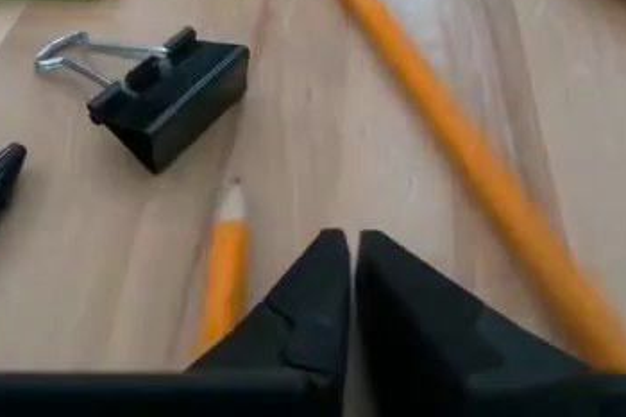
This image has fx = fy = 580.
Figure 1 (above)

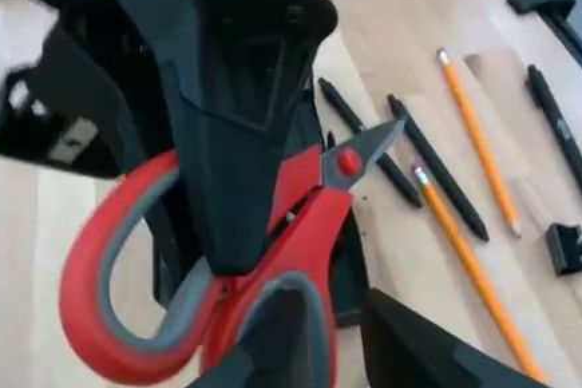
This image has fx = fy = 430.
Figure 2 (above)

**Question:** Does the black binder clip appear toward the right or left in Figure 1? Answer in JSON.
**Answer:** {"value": "left"}

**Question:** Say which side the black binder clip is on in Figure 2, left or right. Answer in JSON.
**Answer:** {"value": "right"}

